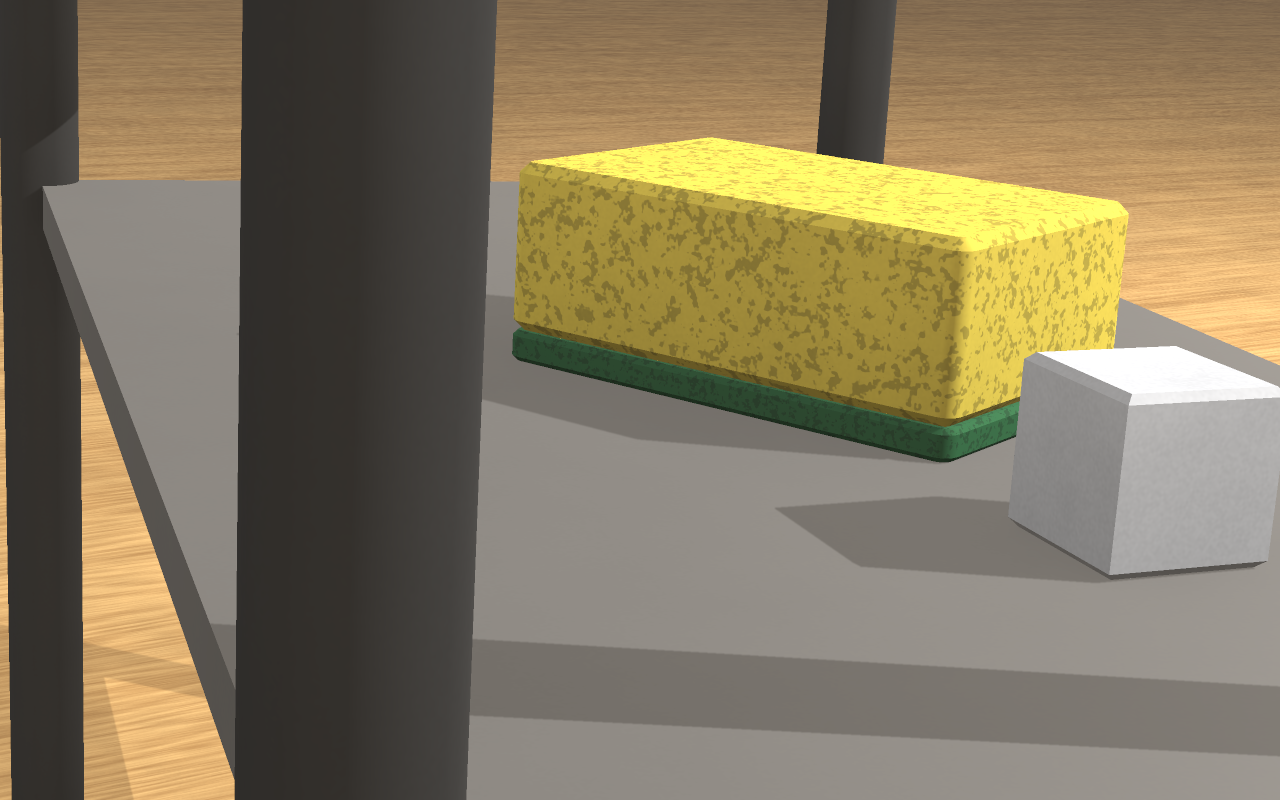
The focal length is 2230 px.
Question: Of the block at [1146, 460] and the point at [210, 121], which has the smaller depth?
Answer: Between the block at [1146, 460] and the point at [210, 121], the lens is nearest to the block at [1146, 460].

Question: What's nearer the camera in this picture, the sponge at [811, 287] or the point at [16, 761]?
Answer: Looking at the sponge at [811, 287] and the point at [16, 761], the camera sits closer to the sponge at [811, 287].

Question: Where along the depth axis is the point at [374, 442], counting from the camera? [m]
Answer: The camera depth at the point at [374, 442] is 0.178 m.

